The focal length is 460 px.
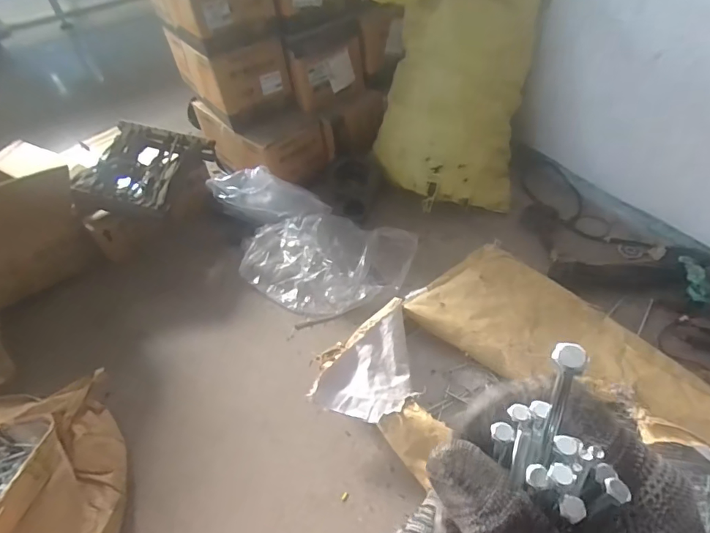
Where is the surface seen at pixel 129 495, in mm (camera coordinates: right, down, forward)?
(-388, 394, 787)

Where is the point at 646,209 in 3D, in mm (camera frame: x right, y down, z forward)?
(690, -136, 1080)

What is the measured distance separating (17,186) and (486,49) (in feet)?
3.551

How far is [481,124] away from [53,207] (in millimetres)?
1041

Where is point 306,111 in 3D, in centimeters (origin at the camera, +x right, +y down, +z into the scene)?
(-13.2, -42.1, 124.2)

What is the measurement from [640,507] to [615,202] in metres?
1.198

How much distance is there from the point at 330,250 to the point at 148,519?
0.662 meters

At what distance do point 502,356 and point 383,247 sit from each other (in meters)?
0.405

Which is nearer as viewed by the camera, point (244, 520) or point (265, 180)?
point (244, 520)

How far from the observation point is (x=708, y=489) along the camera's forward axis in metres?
0.721

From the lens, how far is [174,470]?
2.722 ft

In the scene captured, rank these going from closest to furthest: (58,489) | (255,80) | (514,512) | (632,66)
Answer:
(514,512)
(58,489)
(632,66)
(255,80)

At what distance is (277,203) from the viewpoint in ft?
3.988

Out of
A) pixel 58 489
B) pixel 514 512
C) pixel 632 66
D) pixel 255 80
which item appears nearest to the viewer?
pixel 514 512

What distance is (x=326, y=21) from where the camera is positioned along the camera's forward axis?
115.1cm

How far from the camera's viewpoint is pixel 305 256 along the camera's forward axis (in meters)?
1.098

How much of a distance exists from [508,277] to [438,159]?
37.0 cm

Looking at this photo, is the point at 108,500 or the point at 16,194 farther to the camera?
the point at 16,194

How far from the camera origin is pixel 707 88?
865mm

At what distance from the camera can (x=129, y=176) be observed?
113.1 cm

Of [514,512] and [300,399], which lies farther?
[300,399]

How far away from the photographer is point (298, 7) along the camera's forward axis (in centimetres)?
110.9

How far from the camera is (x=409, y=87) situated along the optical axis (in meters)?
1.153
